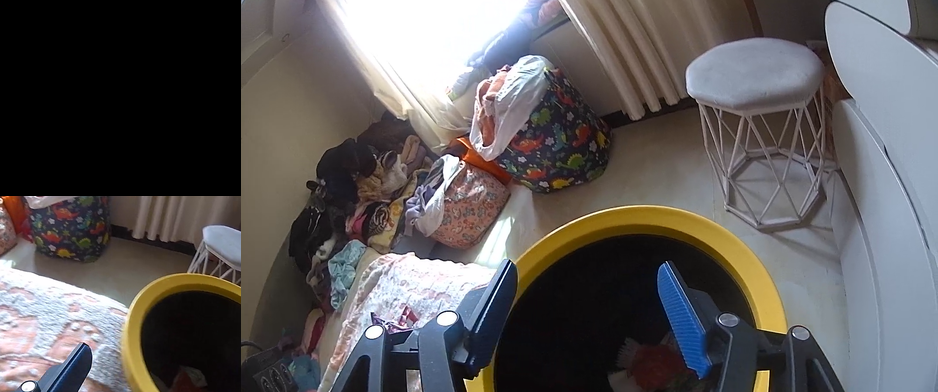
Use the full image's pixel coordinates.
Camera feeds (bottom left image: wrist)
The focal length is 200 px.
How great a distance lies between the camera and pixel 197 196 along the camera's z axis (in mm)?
1047

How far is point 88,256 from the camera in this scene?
3.891 feet

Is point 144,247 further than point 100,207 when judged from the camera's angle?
Yes

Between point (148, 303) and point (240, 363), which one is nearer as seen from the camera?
point (148, 303)

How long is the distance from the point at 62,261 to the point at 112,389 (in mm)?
1091

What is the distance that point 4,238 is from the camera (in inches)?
46.28

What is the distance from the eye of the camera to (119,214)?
4.312 feet

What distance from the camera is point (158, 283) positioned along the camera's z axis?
27.4 cm

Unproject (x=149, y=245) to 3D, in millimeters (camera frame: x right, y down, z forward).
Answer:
(200, -348, 1416)

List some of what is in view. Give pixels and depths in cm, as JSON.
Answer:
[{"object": "white stool", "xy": [236, 249], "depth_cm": 61.7}, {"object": "dinosaur-print hamper", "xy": [72, 220], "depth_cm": 99.0}]

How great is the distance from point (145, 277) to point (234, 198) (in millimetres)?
730

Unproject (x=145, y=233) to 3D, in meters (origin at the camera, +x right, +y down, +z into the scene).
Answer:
(0.160, -0.403, 1.294)

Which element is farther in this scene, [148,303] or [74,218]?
[74,218]

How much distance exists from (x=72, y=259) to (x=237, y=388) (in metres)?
1.091

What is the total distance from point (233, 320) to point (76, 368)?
0.306 m

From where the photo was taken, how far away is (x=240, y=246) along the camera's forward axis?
644 millimetres

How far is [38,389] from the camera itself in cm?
7.3

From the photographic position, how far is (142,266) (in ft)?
4.055
